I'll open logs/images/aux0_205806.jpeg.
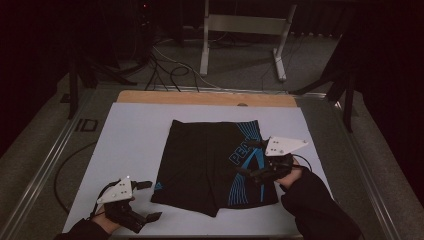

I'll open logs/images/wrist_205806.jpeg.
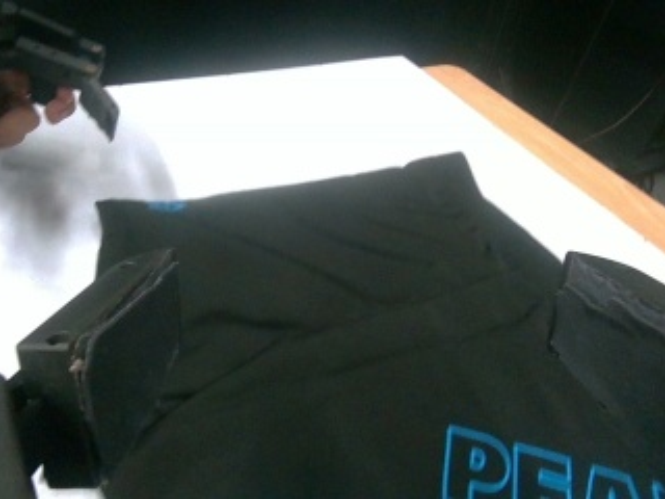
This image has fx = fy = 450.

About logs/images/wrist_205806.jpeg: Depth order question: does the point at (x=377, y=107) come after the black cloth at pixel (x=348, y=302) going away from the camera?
Yes
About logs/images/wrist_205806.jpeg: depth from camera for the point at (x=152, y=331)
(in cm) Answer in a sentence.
The point at (x=152, y=331) lies at roughly 8.0 centimeters from the camera.
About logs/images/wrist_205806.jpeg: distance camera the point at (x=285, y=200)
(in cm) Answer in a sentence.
The range from the camera to the point at (x=285, y=200) is 38.0 centimeters.
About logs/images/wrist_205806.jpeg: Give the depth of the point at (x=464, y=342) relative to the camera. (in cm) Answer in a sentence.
The estimated depth of the point at (x=464, y=342) from the camera is 28.4 centimeters.
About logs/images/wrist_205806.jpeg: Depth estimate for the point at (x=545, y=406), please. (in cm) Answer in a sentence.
Measured from the camera, the point at (x=545, y=406) is 25.8 centimeters away.
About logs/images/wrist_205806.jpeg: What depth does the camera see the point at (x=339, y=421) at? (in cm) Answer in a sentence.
From the lens, the point at (x=339, y=421) is about 23.7 centimeters away.
